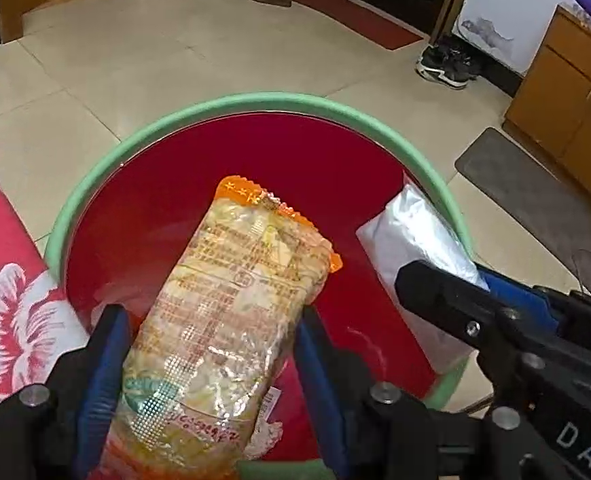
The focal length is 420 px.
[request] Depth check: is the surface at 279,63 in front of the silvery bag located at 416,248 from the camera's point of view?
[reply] no
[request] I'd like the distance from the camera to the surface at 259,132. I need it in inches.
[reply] 11.4 inches
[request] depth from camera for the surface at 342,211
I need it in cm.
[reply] 32.5 centimetres
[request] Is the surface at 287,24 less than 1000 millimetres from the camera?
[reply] no
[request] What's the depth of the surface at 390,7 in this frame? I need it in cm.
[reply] 216.4 centimetres
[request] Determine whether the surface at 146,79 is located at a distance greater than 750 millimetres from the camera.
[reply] yes
